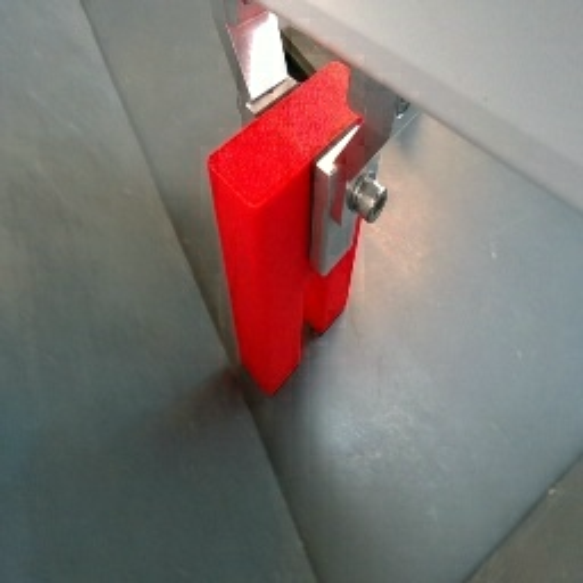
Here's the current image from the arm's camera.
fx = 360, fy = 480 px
| the spot at (233, 554) depth | 0.124 m |
| the spot at (187, 288) distance to camera | 0.193 m |
| depth reading for the spot at (33, 233) | 0.145 m |
| sensor-to-spot at (420, 299) distance | 0.211 m |
| the spot at (288, 199) distance from viewpoint | 0.117 m |
| Euclidean the spot at (267, 288)–the spot at (187, 288) | 0.073 m |
| closer one (the spot at (483, 449), the spot at (267, 288)) | the spot at (267, 288) |
